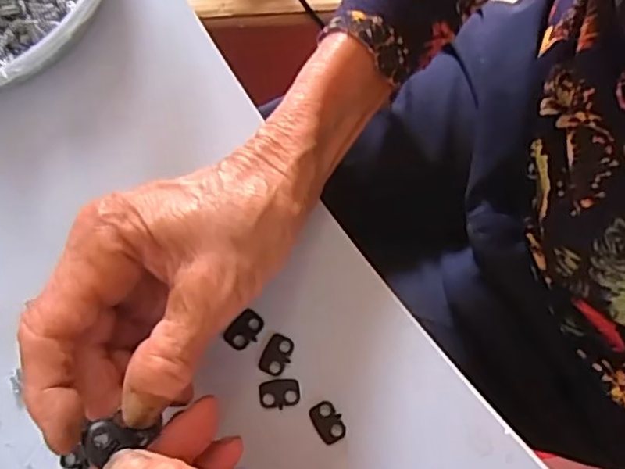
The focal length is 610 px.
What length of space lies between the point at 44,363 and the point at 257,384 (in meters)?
0.098

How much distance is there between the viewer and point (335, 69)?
0.848 feet

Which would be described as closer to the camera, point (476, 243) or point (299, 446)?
point (299, 446)

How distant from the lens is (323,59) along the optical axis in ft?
0.852

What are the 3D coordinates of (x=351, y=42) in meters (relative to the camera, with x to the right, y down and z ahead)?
(0.017, -0.083, 0.262)

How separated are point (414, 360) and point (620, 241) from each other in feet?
0.464

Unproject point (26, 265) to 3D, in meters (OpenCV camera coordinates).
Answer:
(-0.135, 0.015, 0.290)

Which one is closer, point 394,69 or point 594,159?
point 394,69

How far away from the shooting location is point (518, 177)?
402 millimetres

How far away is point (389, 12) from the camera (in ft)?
0.891

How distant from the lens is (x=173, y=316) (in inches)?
8.70

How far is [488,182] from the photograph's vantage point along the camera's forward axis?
40.8cm

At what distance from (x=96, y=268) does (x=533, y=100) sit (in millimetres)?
299

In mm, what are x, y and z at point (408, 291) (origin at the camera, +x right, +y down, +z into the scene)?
(70, 41, 436)

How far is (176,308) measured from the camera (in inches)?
8.71

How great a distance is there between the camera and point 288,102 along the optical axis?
25.5cm

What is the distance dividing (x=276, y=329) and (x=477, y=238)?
7.33 inches

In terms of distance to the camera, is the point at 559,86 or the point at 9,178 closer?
the point at 9,178

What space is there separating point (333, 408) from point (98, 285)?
11.9cm

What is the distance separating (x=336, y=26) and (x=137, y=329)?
0.157 meters

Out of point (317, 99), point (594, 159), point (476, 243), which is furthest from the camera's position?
point (476, 243)

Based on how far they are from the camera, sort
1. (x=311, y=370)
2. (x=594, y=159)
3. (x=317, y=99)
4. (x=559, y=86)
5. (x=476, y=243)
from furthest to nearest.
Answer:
1. (x=476, y=243)
2. (x=559, y=86)
3. (x=594, y=159)
4. (x=311, y=370)
5. (x=317, y=99)

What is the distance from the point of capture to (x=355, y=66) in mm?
263
